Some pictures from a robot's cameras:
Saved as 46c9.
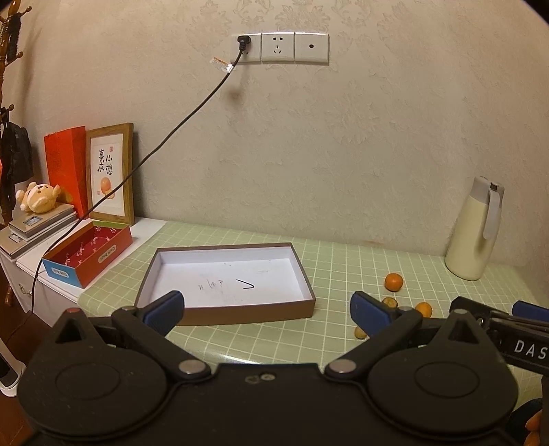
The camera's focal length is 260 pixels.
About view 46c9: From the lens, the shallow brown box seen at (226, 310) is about 42.2cm away.
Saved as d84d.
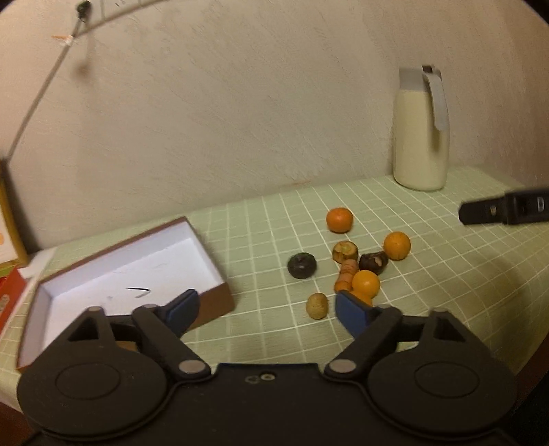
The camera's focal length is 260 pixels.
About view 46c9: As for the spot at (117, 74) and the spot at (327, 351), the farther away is the spot at (117, 74).
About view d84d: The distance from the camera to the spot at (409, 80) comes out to 38.9cm.
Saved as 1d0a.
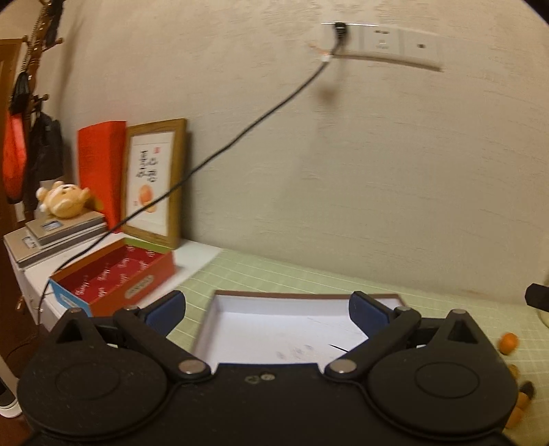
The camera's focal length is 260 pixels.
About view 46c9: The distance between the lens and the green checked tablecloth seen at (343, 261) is 63.4cm.
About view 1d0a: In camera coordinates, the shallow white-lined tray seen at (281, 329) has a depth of 39.5cm.
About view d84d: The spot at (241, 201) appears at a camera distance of 54.7cm.
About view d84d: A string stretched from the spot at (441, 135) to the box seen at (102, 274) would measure 70.5cm.
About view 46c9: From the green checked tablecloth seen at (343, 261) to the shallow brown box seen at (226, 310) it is 34.2cm.
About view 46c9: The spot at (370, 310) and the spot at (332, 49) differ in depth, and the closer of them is the spot at (370, 310).
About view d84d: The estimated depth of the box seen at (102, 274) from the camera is 38.8cm.
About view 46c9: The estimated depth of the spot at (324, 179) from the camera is 67.2cm.
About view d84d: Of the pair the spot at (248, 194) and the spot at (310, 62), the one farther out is the spot at (248, 194).
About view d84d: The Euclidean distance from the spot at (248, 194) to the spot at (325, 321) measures 38.0cm.
